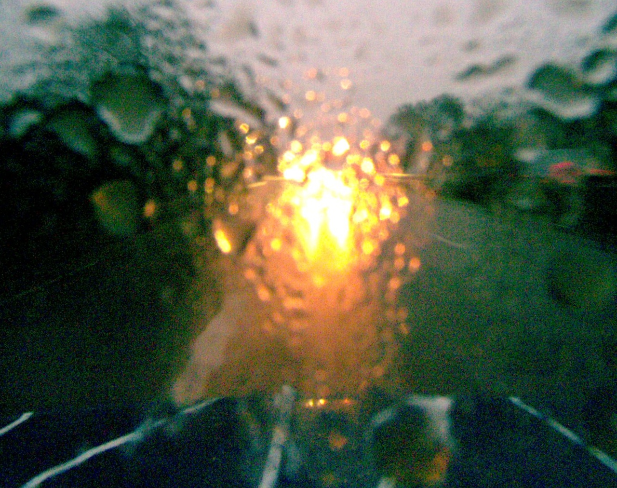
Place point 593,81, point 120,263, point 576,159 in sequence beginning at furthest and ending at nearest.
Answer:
point 593,81, point 576,159, point 120,263

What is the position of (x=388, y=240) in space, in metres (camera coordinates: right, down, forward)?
(1.79, -0.13, 10.20)

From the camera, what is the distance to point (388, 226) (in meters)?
12.5

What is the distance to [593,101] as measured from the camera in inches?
1752

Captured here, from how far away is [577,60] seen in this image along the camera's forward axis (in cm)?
4277

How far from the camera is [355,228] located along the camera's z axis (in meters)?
12.3

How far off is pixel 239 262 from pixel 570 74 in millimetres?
47994

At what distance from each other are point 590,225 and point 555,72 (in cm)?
4071

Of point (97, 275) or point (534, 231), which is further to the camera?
point (534, 231)

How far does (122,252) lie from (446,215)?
34.1ft

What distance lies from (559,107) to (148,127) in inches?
1593

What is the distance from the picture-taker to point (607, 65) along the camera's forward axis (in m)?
63.4

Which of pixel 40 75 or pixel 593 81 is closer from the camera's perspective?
pixel 40 75

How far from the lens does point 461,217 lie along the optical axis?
14624 millimetres

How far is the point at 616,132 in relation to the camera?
1540 inches

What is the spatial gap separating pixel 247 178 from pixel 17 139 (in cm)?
5680

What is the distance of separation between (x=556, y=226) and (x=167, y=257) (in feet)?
34.2

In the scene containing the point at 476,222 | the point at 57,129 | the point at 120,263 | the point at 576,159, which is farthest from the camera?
the point at 576,159

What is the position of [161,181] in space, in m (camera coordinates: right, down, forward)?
(-11.28, -4.77, 32.60)

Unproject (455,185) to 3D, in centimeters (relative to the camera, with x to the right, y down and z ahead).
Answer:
(760, -313, 2294)

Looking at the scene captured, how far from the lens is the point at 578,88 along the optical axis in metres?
42.2

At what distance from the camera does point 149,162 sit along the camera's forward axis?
37.6m

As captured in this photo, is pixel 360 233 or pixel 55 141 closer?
pixel 360 233
